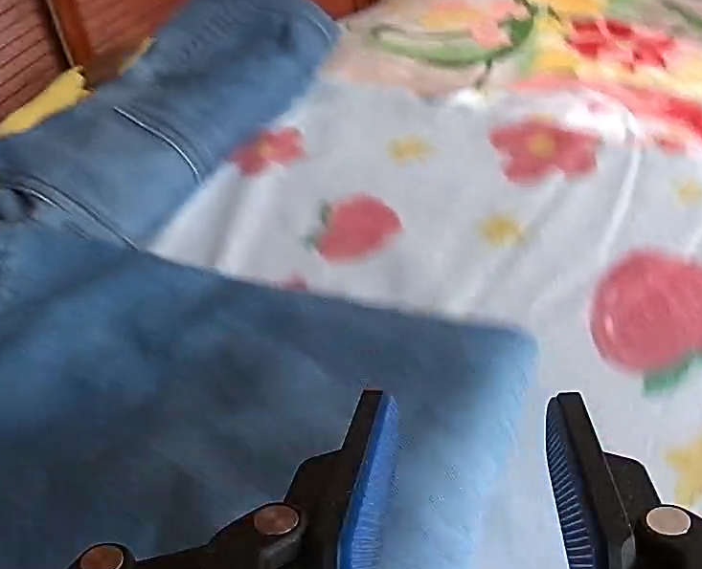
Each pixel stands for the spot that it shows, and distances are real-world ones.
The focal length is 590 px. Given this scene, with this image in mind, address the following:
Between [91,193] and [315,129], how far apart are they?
181 mm

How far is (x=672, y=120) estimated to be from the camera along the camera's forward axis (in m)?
0.80

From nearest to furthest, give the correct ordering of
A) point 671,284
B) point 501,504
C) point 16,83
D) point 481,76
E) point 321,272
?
1. point 501,504
2. point 671,284
3. point 321,272
4. point 16,83
5. point 481,76

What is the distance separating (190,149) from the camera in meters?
0.42

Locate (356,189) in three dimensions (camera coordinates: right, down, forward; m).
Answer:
(0.003, -0.064, 0.409)

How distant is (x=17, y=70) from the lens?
0.76m

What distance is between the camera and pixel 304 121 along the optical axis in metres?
0.48

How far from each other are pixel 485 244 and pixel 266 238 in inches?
5.56

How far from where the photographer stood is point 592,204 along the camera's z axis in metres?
0.36

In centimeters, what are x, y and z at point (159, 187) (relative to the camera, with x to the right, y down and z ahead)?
(-13.4, -6.4, 39.9)

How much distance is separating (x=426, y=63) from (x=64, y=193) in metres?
0.74

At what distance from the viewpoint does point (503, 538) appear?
23.4cm

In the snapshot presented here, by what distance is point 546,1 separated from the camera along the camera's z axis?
112.0cm

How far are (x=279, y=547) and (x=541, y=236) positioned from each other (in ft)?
1.00

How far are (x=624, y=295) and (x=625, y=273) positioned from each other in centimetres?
1.7

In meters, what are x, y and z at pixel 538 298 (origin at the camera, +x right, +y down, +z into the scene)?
(0.102, 0.008, 0.319)

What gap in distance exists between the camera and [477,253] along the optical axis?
34.9 centimetres

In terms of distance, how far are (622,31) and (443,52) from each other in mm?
362

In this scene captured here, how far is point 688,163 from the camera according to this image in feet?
1.19

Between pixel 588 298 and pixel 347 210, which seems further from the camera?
pixel 347 210

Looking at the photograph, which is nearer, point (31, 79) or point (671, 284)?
point (671, 284)

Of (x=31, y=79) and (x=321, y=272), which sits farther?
(x=31, y=79)

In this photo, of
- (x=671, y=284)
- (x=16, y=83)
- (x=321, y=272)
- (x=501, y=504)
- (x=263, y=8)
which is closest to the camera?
(x=501, y=504)
